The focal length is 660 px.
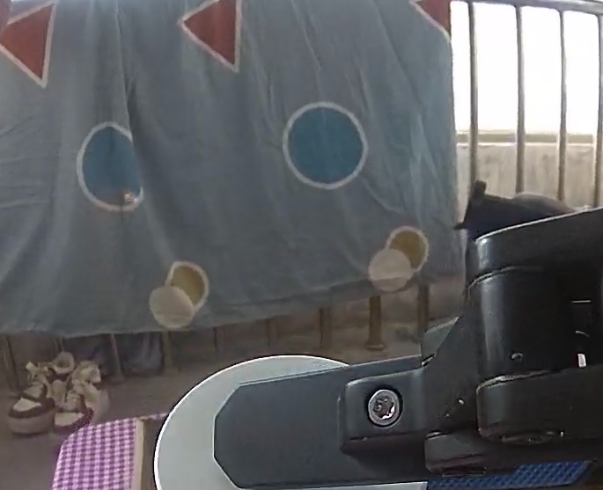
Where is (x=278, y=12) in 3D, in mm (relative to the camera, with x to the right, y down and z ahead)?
(-52, -554, 1499)

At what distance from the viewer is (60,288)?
1538 mm

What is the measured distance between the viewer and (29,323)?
1541 mm

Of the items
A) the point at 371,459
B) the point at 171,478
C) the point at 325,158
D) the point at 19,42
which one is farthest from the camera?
the point at 325,158

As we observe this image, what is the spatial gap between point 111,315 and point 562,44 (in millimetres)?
1392

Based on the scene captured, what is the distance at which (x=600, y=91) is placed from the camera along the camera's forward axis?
1.739 meters

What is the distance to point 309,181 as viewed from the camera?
160.8cm

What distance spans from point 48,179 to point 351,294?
0.810 m

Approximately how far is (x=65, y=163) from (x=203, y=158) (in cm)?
32.6

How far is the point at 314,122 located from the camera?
5.172 ft

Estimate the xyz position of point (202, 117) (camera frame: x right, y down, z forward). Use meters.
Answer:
(-0.230, -0.303, 1.521)

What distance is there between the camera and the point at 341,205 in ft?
5.367

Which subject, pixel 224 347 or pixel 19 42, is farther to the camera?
pixel 224 347

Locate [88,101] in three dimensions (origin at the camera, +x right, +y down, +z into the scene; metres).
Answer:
(-0.486, -0.344, 1.456)

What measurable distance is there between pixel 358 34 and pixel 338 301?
68.0 cm

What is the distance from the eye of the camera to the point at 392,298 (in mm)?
1782

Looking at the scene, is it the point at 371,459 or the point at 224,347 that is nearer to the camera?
the point at 371,459

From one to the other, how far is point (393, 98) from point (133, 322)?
0.848 m

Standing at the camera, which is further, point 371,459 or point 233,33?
point 233,33

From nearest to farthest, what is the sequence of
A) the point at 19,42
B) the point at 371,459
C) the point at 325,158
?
the point at 371,459 → the point at 19,42 → the point at 325,158

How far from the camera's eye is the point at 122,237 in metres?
1.542

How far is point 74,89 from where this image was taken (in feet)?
4.734

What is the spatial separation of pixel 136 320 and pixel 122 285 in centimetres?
9.9
